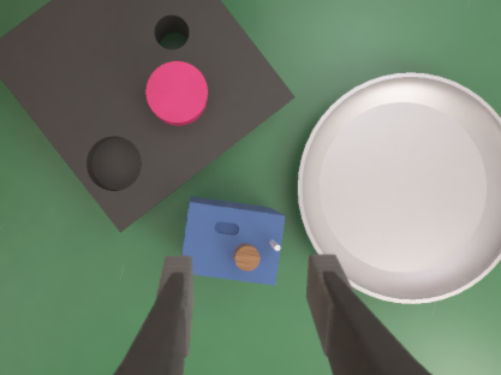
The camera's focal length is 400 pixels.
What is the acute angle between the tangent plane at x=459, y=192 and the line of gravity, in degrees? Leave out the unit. 90
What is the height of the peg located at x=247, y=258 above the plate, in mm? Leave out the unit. 13
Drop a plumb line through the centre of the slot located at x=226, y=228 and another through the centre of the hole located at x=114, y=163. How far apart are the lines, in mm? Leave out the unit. 118
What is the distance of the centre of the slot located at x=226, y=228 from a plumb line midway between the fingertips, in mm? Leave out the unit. 17
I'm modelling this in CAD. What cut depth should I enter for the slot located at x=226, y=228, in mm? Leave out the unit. 5
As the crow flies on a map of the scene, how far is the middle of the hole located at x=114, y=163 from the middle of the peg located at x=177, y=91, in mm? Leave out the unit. 87
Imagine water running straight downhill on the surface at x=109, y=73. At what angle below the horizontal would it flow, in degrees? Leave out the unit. 0
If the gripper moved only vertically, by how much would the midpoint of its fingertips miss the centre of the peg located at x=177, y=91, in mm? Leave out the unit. 111
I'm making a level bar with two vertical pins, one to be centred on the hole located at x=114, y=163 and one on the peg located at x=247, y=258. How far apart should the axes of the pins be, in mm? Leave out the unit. 145
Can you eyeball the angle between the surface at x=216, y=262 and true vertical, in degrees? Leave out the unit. 90
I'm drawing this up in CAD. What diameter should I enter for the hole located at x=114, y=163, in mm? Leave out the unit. 51
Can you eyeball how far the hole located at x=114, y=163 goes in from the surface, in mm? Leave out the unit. 20
